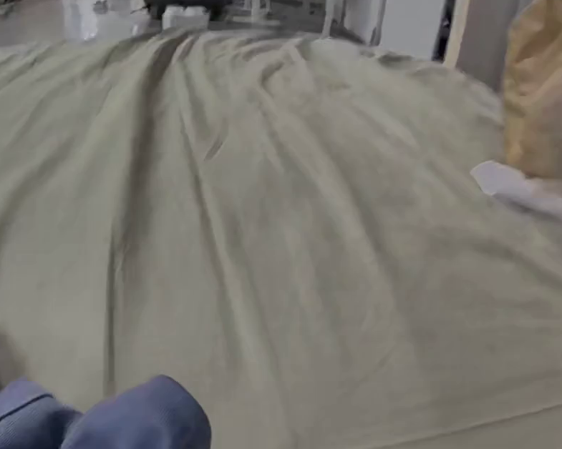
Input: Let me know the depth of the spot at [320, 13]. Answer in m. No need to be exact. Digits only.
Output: 4.48
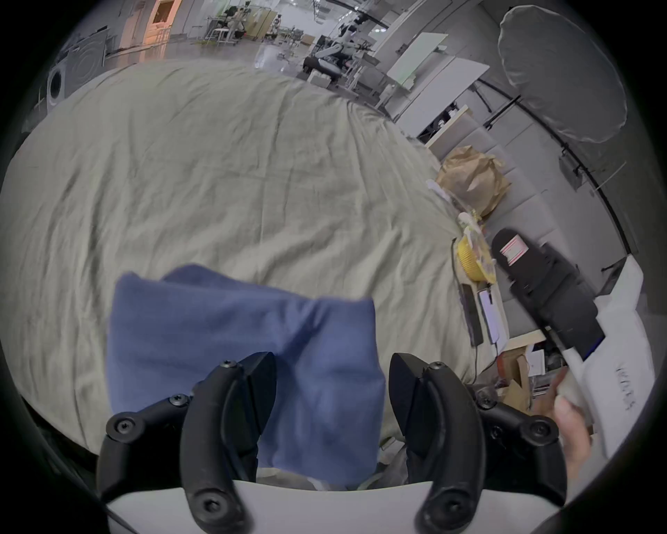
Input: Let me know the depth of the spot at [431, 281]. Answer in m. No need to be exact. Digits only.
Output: 0.37
